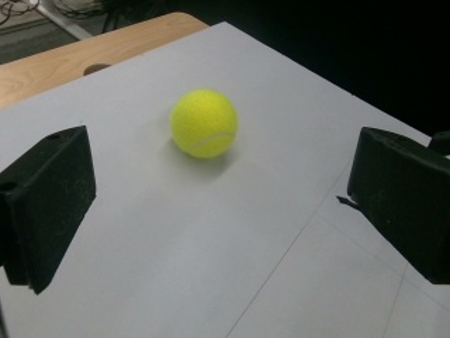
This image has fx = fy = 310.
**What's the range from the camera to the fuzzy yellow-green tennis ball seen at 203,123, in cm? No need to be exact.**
Approximately 27 centimetres.

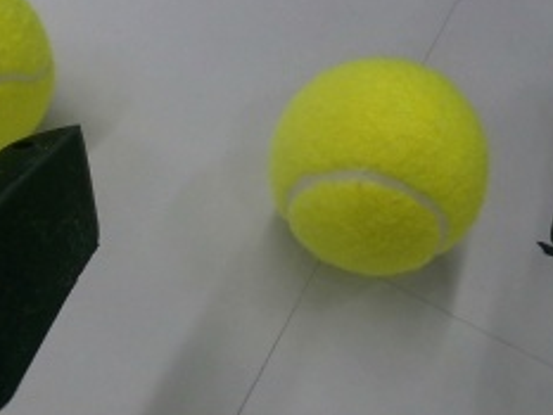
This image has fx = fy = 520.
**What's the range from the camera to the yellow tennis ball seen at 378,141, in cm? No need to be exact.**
Approximately 13 centimetres.

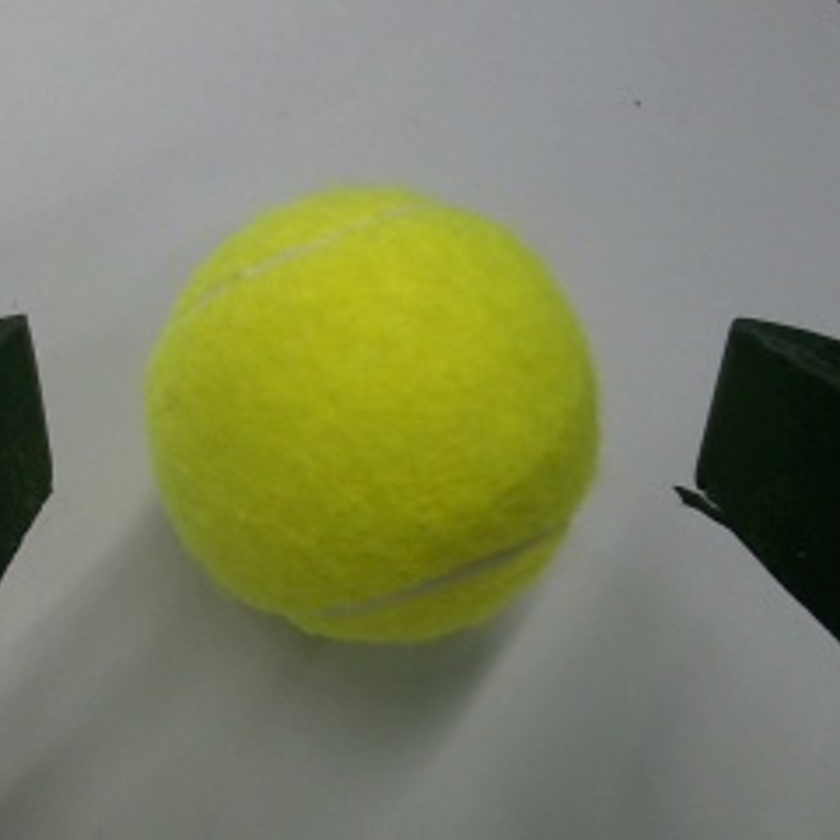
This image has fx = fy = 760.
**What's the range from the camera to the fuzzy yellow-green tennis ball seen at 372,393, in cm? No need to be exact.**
Approximately 9 centimetres.

